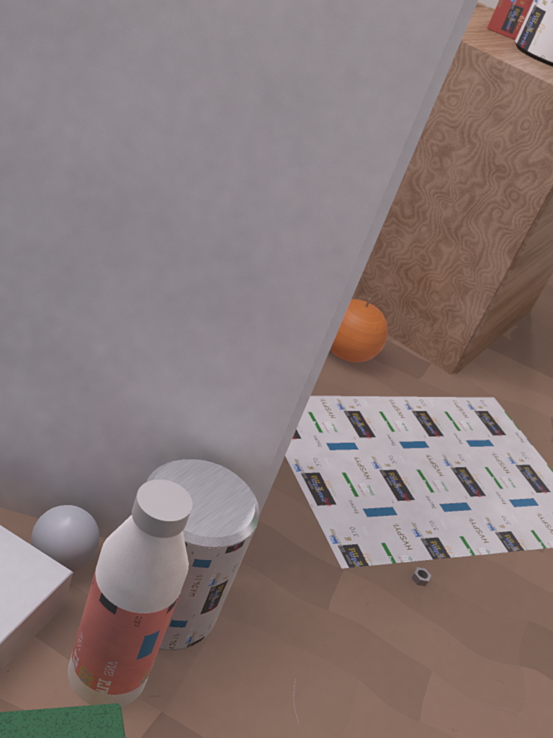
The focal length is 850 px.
Relative to the camera, the bottle at column 132, row 597 sits at a depth of 46.0 cm.
Between the nut at column 423, row 574 and the ball at column 67, row 536, the object deeper in the scene is the nut.
Of the two, the point at column 128, row 431 and the point at column 433, row 241, the farther is the point at column 433, row 241.
The distance between the camera and the point at column 307, row 532 comes out to 69.3 cm.
